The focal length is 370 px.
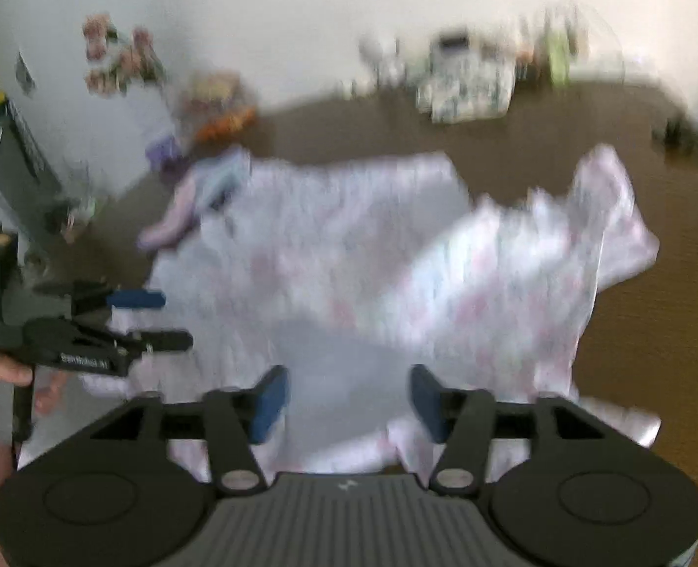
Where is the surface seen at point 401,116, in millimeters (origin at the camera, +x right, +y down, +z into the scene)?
(87, -275, 559)

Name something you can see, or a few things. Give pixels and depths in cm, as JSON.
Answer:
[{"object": "ruffled sleeve", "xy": [610, 206], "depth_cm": 24.5}]

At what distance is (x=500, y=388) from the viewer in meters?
0.186

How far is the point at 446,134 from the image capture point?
45.7 cm

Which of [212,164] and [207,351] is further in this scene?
[212,164]

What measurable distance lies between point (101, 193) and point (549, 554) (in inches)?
103.32

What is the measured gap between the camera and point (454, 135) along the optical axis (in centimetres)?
44.8

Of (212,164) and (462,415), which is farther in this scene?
(212,164)

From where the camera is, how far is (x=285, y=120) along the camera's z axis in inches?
31.76

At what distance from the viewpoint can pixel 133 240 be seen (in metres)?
0.611

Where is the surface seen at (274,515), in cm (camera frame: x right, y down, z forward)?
(-1.1, 3.3, 4.4)

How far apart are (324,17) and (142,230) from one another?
0.621 metres

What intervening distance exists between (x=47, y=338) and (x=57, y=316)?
0.039 m

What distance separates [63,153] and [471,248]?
2825 mm

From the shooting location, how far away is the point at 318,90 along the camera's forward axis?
2.817ft

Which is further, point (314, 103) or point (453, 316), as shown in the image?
point (314, 103)

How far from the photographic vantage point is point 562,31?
1.510 ft

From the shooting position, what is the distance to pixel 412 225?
12.76 inches
